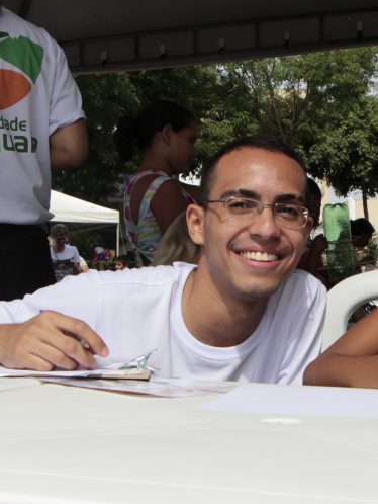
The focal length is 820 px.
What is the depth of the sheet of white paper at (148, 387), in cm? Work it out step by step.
Edge pixels: (44, 382), (234, 387)
True size ≈ 35.5 cm
Size in the image = √((234 - 44)² + (387 - 382)²) = 190 px
Distance from the camera = focal length × true size / size in the image = 820 × 35.5 / 190 = 153.2 cm
